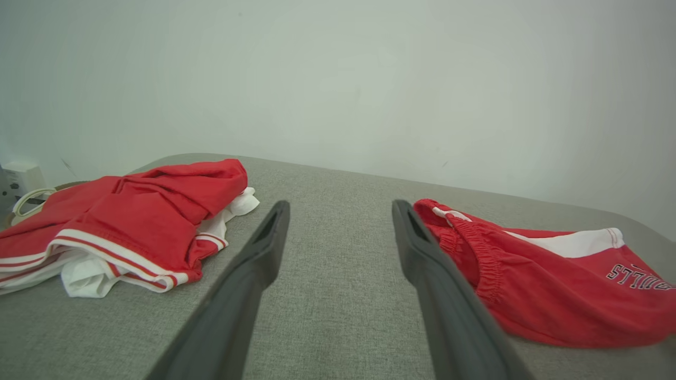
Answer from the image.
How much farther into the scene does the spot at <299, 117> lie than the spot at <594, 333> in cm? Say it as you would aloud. forty-one centimetres
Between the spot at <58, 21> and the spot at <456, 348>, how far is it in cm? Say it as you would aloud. eighty-nine centimetres
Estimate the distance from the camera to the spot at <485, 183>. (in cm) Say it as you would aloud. sixty-seven centimetres
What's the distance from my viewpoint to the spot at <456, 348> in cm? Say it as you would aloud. six centimetres
